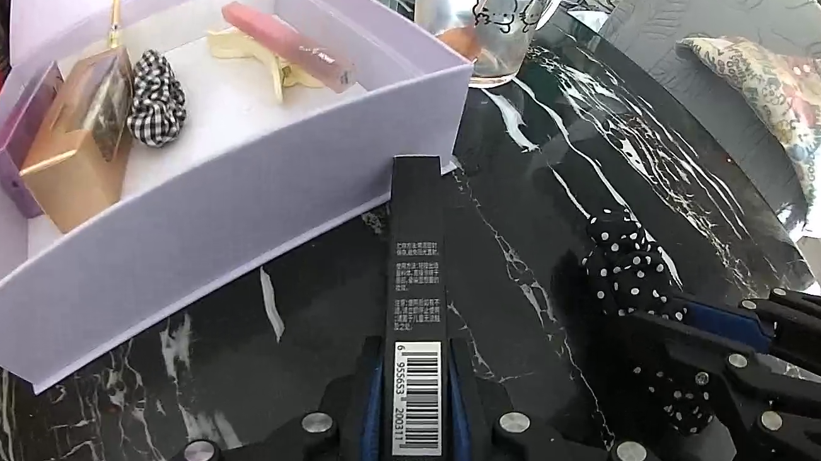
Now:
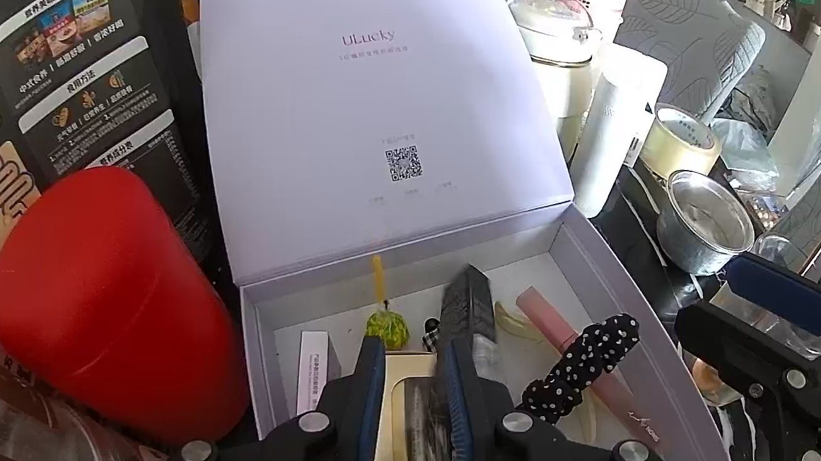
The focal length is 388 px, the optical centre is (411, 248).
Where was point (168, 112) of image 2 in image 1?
out of view
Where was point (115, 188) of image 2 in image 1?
out of view
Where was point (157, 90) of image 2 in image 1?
out of view
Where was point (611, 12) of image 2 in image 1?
out of view
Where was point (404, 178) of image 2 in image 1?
out of view
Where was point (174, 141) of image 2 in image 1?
out of view
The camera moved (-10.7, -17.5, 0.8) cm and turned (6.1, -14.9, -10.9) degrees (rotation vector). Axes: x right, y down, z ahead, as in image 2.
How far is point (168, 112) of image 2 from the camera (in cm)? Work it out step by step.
In image 1: out of view, so can't triangulate
Depth by eye ≈ 18.0 cm
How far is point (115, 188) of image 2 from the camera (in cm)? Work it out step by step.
In image 1: out of view, so can't triangulate
Depth by eye ≈ 12.1 cm
